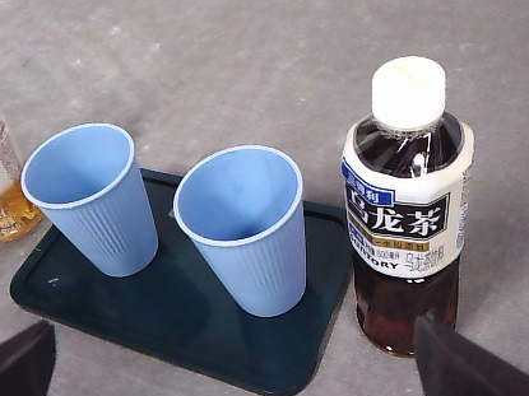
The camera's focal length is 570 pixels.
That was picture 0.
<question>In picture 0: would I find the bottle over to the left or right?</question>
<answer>Right.</answer>
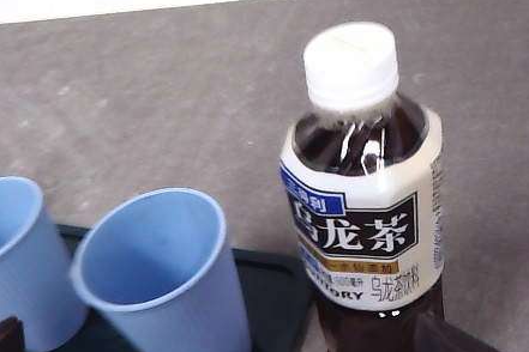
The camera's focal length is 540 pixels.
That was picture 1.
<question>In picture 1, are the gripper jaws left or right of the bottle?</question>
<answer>Left.</answer>
